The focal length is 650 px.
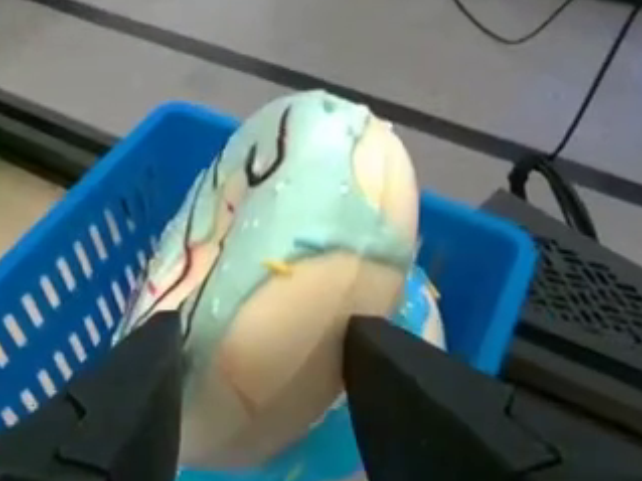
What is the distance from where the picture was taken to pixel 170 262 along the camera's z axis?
0.120m

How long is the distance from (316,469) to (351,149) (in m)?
0.061

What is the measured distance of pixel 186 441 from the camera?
10.7 cm

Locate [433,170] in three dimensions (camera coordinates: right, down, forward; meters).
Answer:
(0.233, -0.151, 1.463)

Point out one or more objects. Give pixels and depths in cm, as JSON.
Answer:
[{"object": "frosted donut", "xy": [292, 272], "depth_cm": 9.8}]

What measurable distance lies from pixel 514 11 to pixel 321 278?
6.519ft

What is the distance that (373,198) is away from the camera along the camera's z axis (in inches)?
4.21

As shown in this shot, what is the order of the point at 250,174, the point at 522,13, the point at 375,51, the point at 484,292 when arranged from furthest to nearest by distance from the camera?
the point at 522,13
the point at 375,51
the point at 484,292
the point at 250,174

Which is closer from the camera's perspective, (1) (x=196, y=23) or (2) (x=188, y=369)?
(2) (x=188, y=369)

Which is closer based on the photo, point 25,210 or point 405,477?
point 405,477

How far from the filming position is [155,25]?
1739mm

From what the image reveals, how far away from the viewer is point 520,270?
17.1 centimetres

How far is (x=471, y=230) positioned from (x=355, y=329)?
0.083m

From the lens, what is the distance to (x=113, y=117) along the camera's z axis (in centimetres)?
148.1

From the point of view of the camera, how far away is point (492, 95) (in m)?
1.641

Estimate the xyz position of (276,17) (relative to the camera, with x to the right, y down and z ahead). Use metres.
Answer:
(-0.126, -0.621, 1.810)

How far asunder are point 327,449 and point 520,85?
1675 millimetres

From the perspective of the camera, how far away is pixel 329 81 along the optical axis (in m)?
1.630
